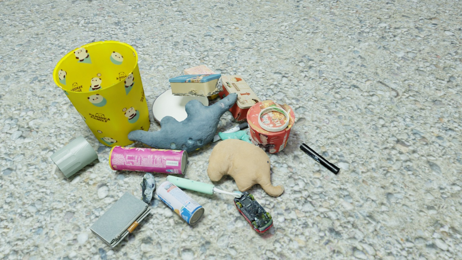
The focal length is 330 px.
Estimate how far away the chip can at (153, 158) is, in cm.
95.1
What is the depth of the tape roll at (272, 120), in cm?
92.1
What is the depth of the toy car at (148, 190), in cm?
90.6
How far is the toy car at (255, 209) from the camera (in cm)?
83.7
